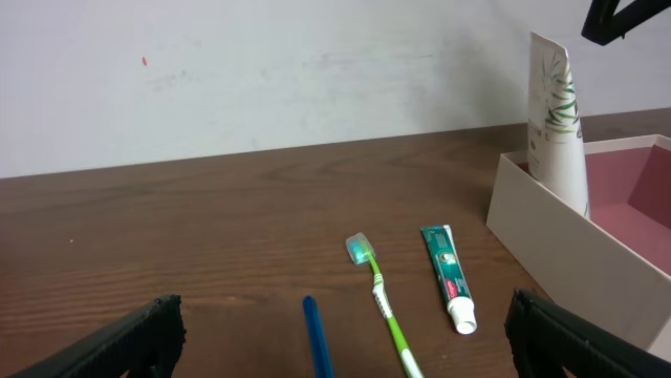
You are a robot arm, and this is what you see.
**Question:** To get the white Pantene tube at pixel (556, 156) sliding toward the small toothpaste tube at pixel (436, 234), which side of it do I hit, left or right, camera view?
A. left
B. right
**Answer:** B

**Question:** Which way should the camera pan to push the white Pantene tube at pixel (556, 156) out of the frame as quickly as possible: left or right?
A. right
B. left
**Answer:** B

